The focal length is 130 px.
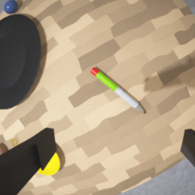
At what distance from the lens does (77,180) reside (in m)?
0.314

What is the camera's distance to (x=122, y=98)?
0.919ft

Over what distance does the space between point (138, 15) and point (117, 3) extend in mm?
57

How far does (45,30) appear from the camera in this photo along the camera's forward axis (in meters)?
0.282

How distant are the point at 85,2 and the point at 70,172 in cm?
42.5

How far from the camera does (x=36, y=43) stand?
0.885 feet

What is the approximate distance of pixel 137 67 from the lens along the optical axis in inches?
10.63

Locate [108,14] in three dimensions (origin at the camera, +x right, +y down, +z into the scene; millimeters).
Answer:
(21, -188, 264)

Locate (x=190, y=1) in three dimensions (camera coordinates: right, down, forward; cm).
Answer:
(91.4, -99.4, 88.5)

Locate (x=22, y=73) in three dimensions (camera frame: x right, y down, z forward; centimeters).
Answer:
(-18.3, -5.9, 29.2)

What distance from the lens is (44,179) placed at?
0.326 m

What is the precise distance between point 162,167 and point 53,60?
377mm

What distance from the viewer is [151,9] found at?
25.1 cm

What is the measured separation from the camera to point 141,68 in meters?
0.269

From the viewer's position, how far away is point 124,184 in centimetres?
30.2
